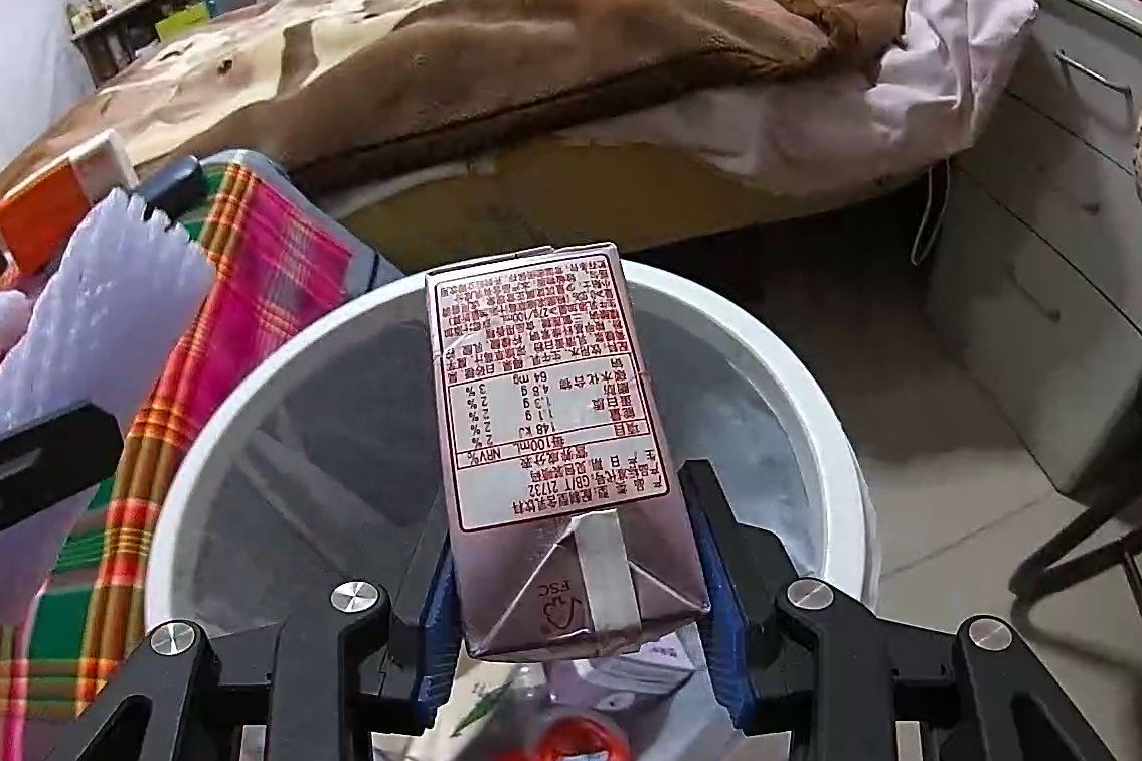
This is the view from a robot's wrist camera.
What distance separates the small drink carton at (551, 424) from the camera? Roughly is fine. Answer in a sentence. The depth of the small drink carton at (551, 424) is 9 centimetres.
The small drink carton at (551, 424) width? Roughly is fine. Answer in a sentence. A gripper closing on the small drink carton at (551, 424) needs an opening of about 3 centimetres.
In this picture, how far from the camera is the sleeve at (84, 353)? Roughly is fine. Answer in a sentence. The distance between the lens and the sleeve at (84, 353) is 10 centimetres.
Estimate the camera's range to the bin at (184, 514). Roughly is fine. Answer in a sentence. Measured from the camera, the bin at (184, 514) is 19 centimetres away.
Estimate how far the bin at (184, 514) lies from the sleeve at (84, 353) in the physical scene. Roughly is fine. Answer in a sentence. A string stretched from the sleeve at (84, 353) to the bin at (184, 514) would measure 11 centimetres.
